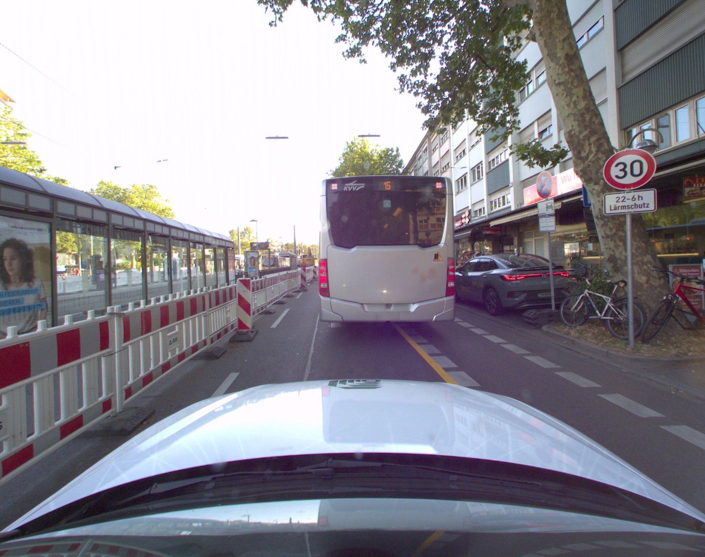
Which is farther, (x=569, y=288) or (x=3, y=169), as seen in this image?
(x=569, y=288)

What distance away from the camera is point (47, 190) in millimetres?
5337

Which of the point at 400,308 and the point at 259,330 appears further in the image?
the point at 259,330

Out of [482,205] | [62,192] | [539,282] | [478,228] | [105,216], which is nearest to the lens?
[62,192]

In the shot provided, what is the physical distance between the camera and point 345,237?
5771 mm

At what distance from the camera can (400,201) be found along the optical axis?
5.72 metres

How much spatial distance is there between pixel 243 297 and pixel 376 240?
9.67ft

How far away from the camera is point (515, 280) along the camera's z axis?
7.82 meters

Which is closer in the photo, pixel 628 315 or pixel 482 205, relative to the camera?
pixel 628 315

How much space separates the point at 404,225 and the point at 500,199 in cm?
1791

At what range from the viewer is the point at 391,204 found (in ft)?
18.7

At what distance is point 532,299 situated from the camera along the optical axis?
770 centimetres

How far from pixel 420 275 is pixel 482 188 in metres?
20.6

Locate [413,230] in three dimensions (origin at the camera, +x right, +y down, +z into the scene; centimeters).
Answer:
(112, -88, 584)

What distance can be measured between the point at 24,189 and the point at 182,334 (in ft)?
10.9

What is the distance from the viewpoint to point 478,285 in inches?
362

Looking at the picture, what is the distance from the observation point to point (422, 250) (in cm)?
578

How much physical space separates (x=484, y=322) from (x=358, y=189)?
4531 millimetres

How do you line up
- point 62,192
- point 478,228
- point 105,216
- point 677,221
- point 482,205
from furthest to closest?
point 482,205 > point 478,228 > point 677,221 > point 105,216 > point 62,192

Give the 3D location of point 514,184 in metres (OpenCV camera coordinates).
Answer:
(9.37, -5.39, 18.33)

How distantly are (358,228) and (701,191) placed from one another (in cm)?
879

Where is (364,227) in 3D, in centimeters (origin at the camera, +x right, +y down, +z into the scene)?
(22, -93, 578)

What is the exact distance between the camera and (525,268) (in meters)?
7.81
